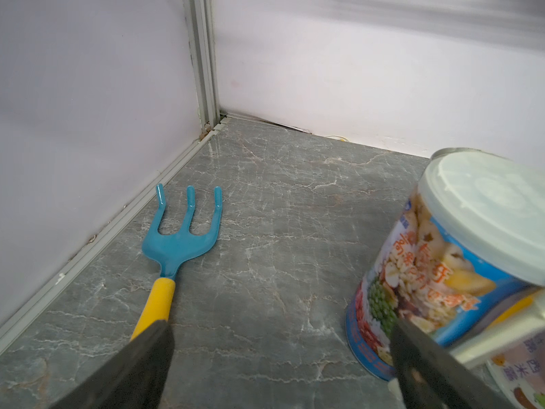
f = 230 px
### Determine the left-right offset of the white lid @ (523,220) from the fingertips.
Right by 8.9cm.

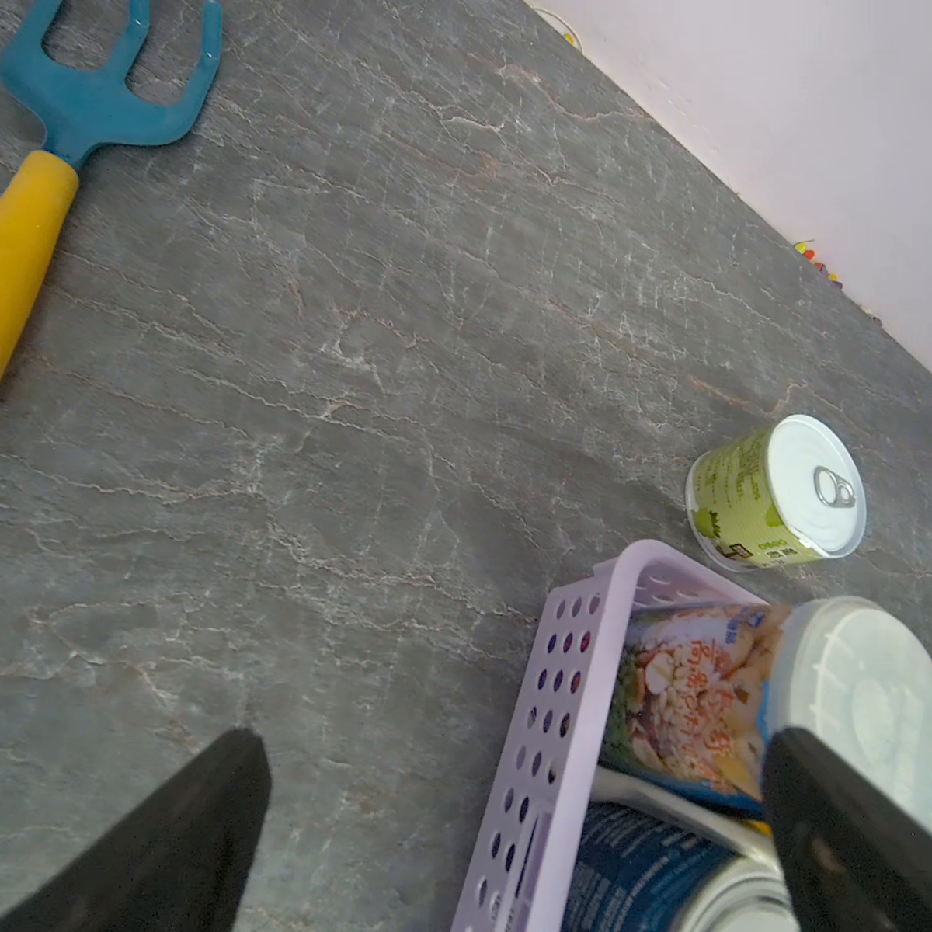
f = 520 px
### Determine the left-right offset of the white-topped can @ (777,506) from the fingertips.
Right by 13.8cm.

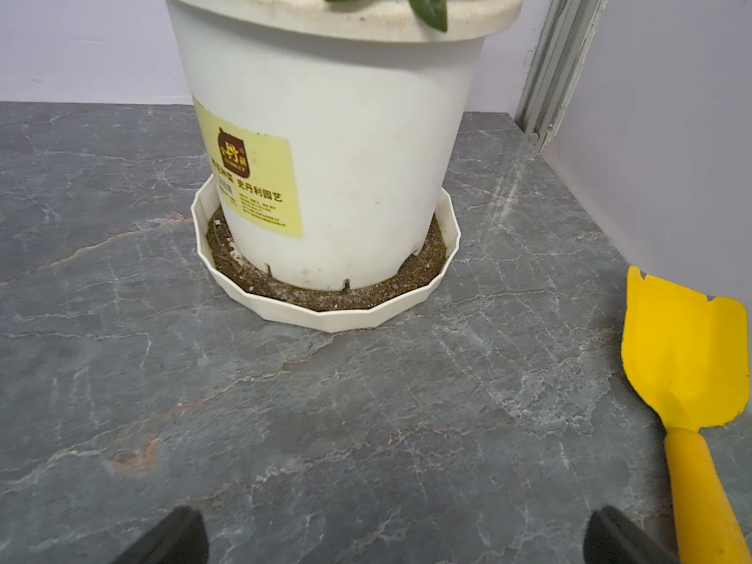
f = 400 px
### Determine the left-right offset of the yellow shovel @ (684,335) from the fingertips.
Right by 17.1cm.

